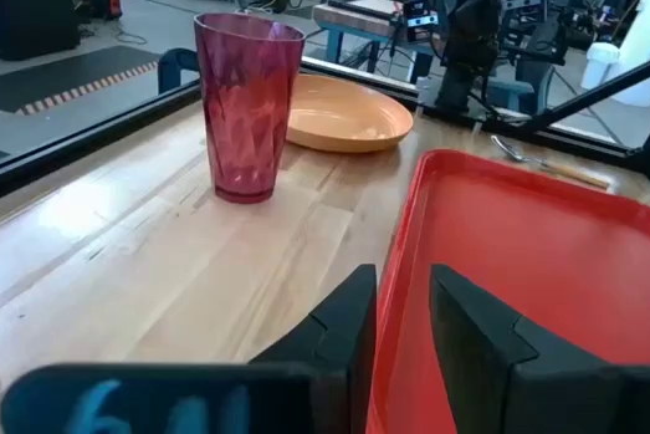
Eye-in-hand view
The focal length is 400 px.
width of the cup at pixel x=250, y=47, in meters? 0.073m
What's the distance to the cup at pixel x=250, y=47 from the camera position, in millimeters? 311mm
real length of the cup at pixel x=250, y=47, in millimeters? 172mm
